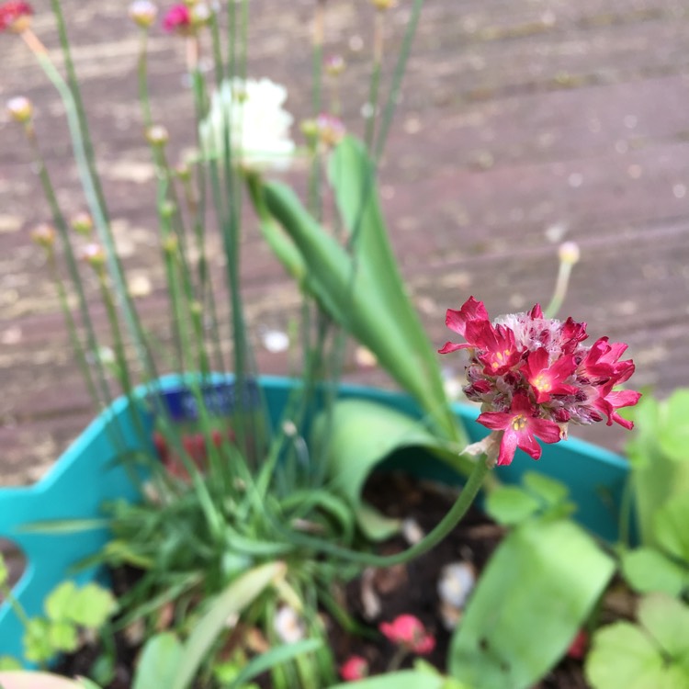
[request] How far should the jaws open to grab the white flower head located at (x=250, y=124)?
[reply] Roughly 47 mm.
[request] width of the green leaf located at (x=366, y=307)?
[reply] It measures about 30 mm.
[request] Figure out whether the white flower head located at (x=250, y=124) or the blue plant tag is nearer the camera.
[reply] The white flower head, it seems.
